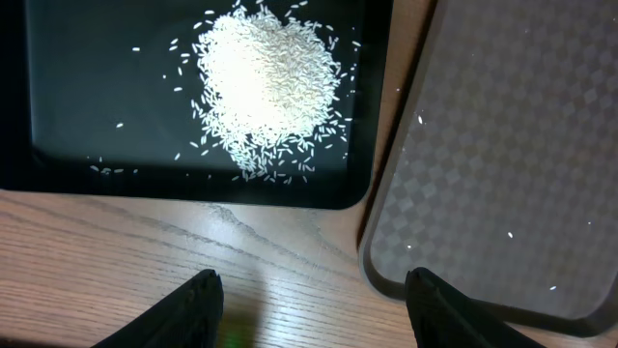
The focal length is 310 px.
In this picture, how far from the camera is the point at (210, 18)? Measure in m.
It's about 0.239m away.

What's the camera depth reading for the point at (238, 327)? Measure in m.
I'd estimate 0.292m.

How much farther than the point at (167, 315) is the point at (286, 77) from the camera? Measure in m.
Approximately 0.186m.

Assess if the point at (142, 67) is at a larger distance from the camera than the point at (368, 258).
no

How far is the point at (489, 269) from where the picture was taken? Measure in m.
About 0.308m from the camera.

Roughly how far is the point at (368, 258) from the point at (167, 315) in the actual scene? Measure in m.
0.243m

Roughly how far is the point at (210, 18) from the point at (489, 269) in the actual scene? Measure in m.
~0.338m

